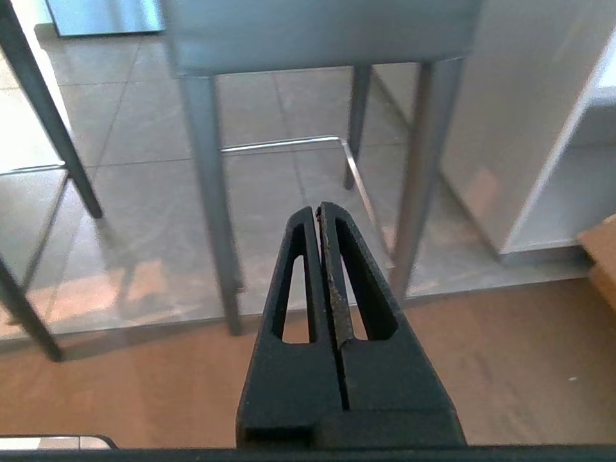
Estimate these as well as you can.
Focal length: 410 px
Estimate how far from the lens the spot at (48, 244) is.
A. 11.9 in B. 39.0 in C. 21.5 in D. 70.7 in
B. 39.0 in
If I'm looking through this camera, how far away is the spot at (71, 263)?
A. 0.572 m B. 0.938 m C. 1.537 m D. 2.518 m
B. 0.938 m
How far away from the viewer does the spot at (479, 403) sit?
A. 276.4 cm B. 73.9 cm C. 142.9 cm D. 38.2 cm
B. 73.9 cm
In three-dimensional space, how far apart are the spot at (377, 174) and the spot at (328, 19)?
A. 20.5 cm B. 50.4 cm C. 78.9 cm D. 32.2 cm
C. 78.9 cm
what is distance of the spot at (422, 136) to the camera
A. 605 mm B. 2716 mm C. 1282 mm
A. 605 mm
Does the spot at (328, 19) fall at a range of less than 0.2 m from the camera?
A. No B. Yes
A. No
